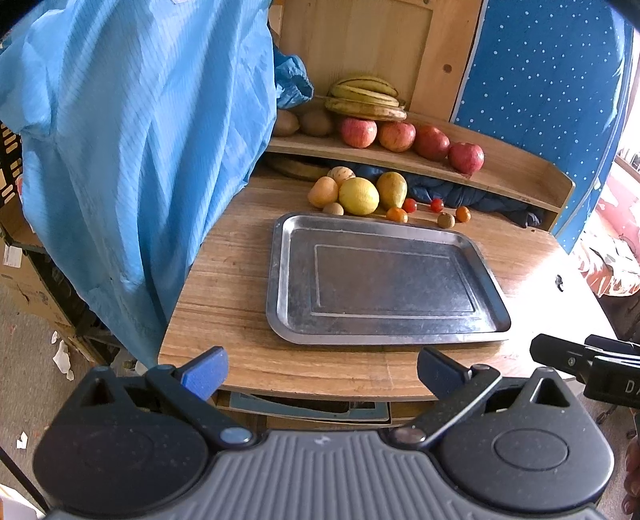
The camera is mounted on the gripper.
less depth (the pear near (x=392, y=189) vs the shelf near (x=513, y=178))	the pear
farther one between the bare metal tray near (x=280, y=276) and the blue garment near (x=132, y=132)	the bare metal tray
the yellow lemon near (x=358, y=196)/the wooden table near (x=224, y=288) farther from lens	the yellow lemon
point (x=142, y=311) depth estimate	36.8 centimeters
the blue garment near (x=132, y=132) ↔ the bare metal tray near (x=280, y=276) distance	22.1 centimeters
which farther point (x=451, y=171) vs point (x=315, y=458)	point (x=451, y=171)
